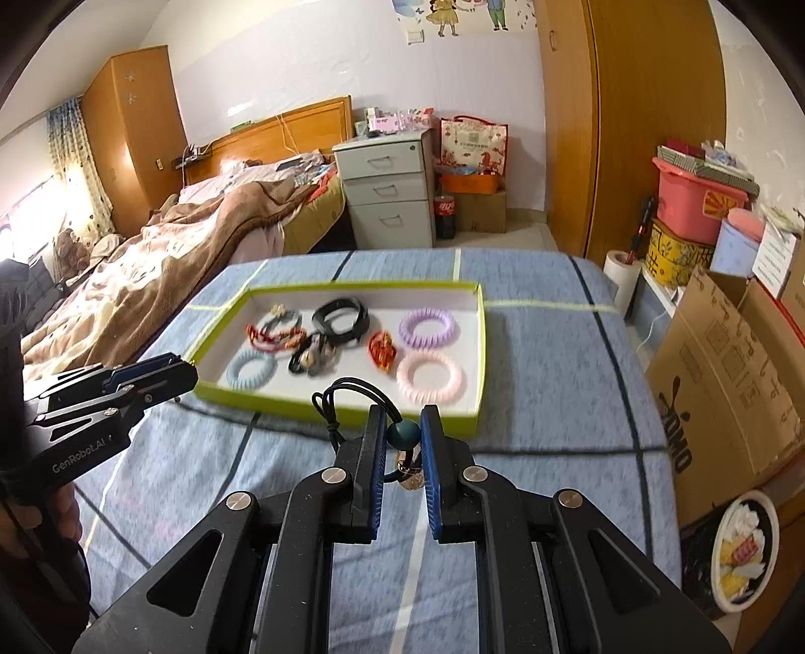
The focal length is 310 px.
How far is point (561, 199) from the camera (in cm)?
114.6
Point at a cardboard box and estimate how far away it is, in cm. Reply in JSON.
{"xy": [476, 212], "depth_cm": 148.7}
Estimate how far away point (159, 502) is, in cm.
18.0
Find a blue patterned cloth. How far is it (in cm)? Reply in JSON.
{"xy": [568, 414], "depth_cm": 20.5}
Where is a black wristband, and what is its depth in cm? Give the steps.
Position in the image: (345, 303)
Opposite edges: (321, 332), (367, 309)
Size in pixels = sqrt((367 - 321)^2 + (332 - 309)^2) = 51 px
True size ≈ 4.9 cm
Distance = focal length * true size / size in pixels = 310 * 4.9 / 51 = 29.8 cm
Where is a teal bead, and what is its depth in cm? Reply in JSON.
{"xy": [403, 434], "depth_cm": 11.5}
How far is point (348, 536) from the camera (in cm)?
6.5
